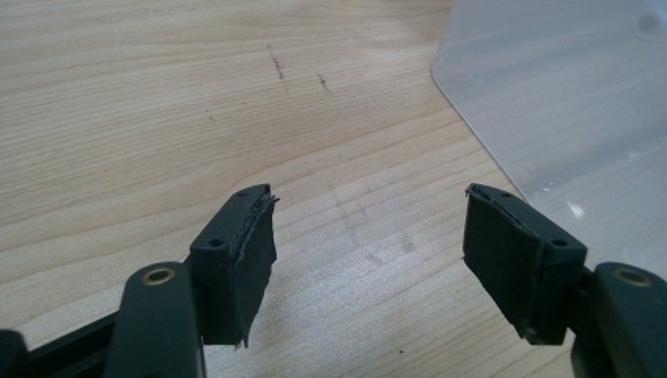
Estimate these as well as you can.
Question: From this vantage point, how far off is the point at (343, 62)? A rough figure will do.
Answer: Roughly 20 centimeters.

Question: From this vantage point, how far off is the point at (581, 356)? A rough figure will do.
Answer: Roughly 6 centimeters.

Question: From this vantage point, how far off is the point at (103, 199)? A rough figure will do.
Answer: Roughly 15 centimeters.

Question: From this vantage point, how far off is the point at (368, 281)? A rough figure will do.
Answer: Roughly 14 centimeters.

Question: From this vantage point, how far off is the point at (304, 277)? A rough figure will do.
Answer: Roughly 14 centimeters.

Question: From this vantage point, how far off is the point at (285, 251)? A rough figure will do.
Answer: Roughly 14 centimeters.

